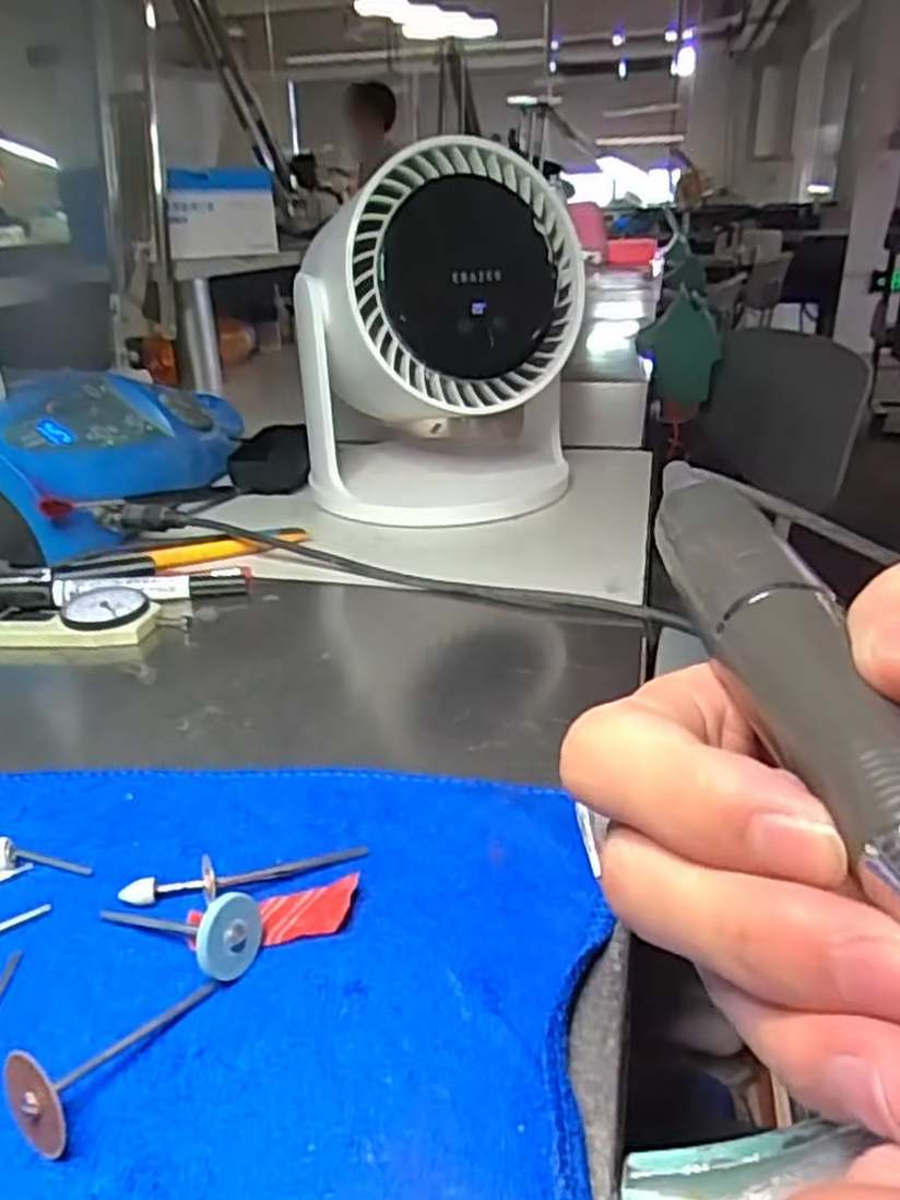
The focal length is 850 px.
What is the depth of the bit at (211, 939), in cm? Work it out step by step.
Endpoints: (105, 921), (253, 899)
Physical size ~ 3.8 cm
Size in pixels = sqrt((253 - 105)**2 + (921 - 899)**2) = 150 px
Distance from the camera = focal length * physical size / size in pixels = 850 * 3.8 / 150 = 21.5 cm
